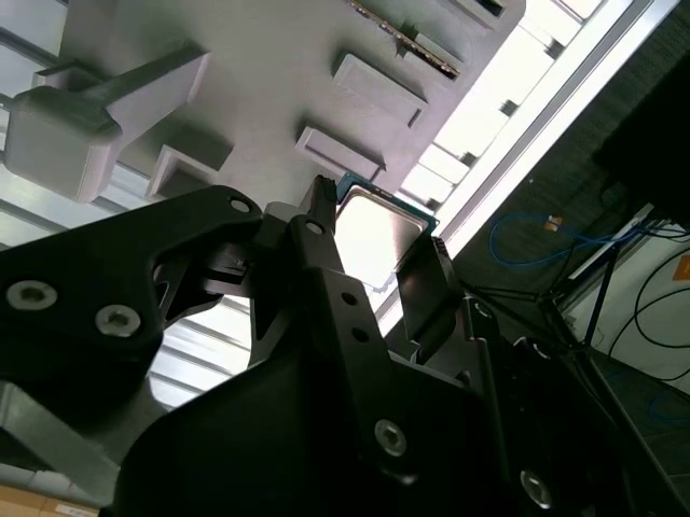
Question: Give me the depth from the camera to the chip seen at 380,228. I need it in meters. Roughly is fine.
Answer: 0.16 meters

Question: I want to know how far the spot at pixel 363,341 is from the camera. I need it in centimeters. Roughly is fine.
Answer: 8 centimeters

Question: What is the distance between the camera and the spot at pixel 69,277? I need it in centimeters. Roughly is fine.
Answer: 7 centimeters

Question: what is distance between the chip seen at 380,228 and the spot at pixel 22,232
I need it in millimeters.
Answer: 304 millimeters

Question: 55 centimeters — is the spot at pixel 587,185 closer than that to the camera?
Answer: Nope

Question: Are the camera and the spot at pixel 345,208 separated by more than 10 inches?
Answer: Nope

